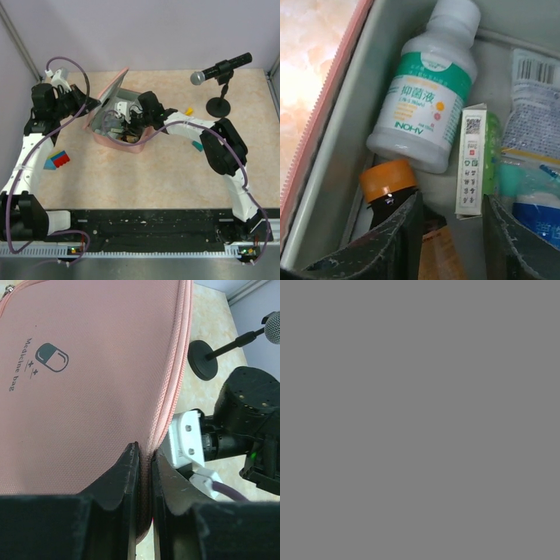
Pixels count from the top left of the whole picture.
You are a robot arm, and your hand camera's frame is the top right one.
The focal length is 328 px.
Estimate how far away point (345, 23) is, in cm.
22.1
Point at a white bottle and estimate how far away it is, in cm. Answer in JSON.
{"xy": [424, 87], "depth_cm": 16.5}
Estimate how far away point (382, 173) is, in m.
0.160
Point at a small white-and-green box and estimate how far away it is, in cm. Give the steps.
Pixel: (470, 160)
Edge pixels: (475, 216), (482, 103)
Apparent size = √((482 − 475)² + (216 − 103)²) = 113 px
True size ≈ 6.1 cm
Depth = focal length × true size / apparent size = 328 × 6.1 / 113 = 17.7 cm
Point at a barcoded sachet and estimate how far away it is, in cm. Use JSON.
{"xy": [533, 103], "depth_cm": 20.3}
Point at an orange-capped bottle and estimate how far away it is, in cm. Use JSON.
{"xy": [389, 180], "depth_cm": 15.9}
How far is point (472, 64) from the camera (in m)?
0.182
